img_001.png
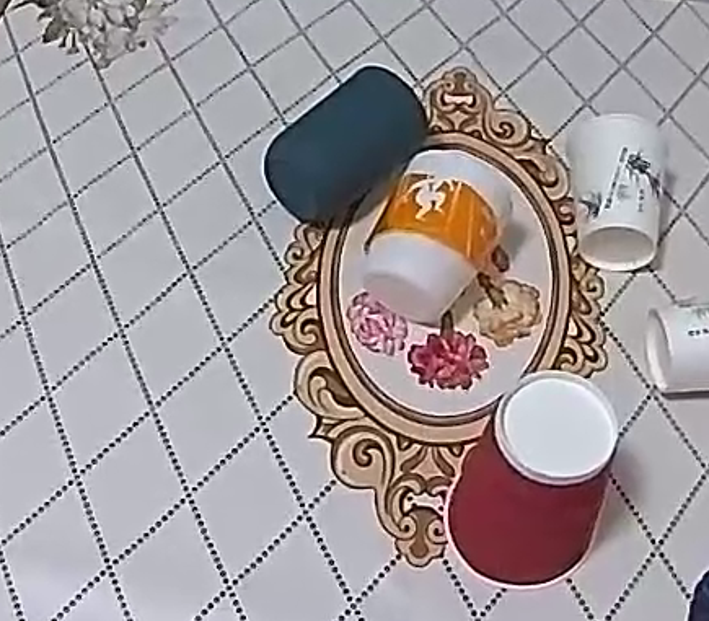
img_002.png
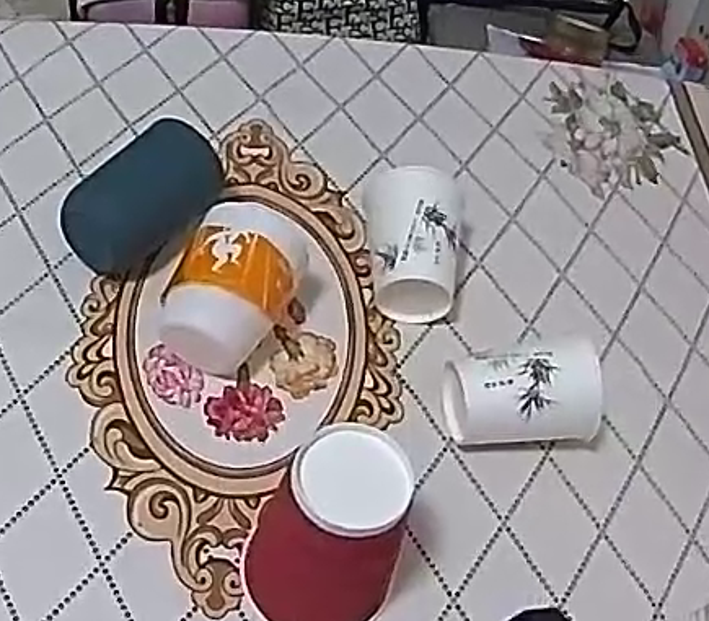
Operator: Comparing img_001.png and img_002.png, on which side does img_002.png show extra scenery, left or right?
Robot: Right
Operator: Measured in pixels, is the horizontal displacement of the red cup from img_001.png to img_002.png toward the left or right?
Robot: Left
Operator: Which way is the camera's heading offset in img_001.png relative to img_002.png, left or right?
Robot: Left
